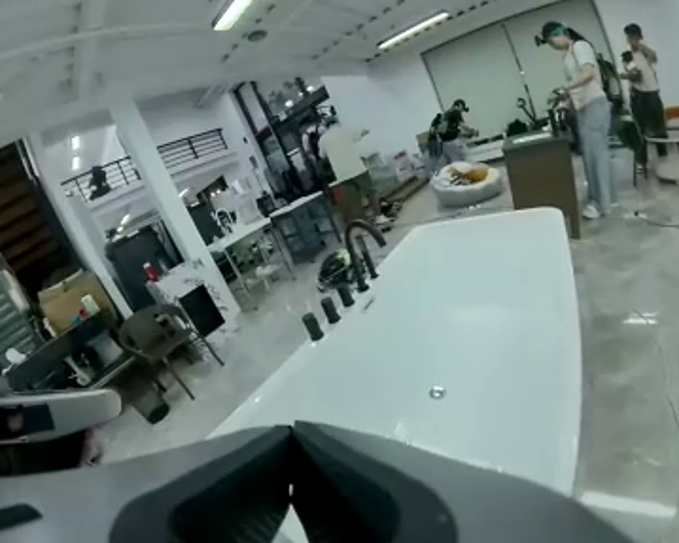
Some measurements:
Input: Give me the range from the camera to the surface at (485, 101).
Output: Around 498.7 centimetres
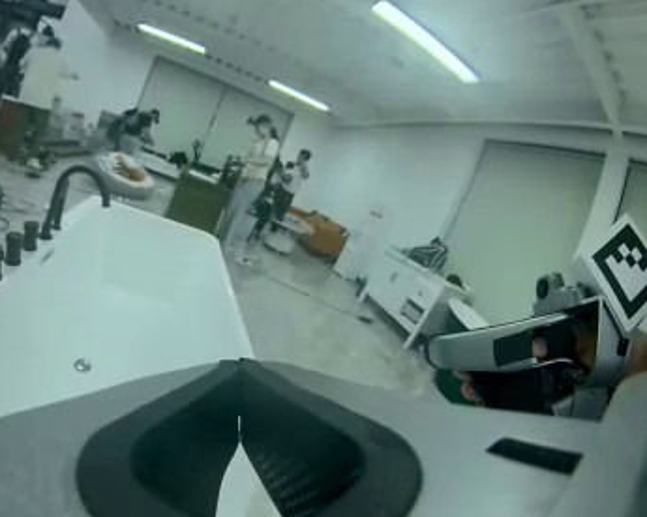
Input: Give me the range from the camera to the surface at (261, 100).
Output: Around 544.5 centimetres
